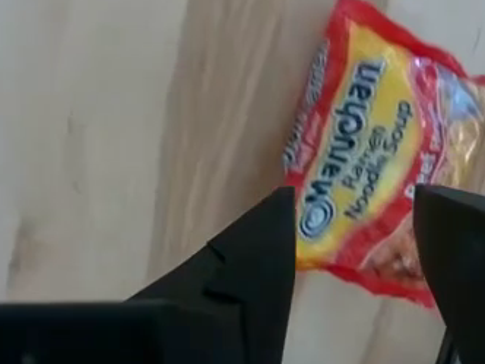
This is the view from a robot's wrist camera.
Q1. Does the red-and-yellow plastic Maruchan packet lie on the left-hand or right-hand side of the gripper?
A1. Right.

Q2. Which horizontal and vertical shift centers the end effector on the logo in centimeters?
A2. Left: 1 centimetre and down: 7 centimetres.

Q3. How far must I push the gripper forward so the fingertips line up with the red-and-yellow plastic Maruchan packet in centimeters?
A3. Approximately 13 centimetres.

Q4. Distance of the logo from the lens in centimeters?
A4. Approximately 23 centimetres.

